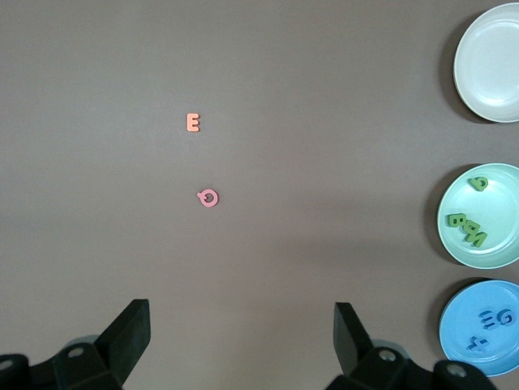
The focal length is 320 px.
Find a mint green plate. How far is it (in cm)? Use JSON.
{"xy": [492, 207], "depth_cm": 58.9}
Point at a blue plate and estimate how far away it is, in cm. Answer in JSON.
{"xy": [478, 322], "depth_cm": 62.1}
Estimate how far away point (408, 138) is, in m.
0.578
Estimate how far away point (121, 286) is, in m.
0.609
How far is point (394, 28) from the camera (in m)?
0.553
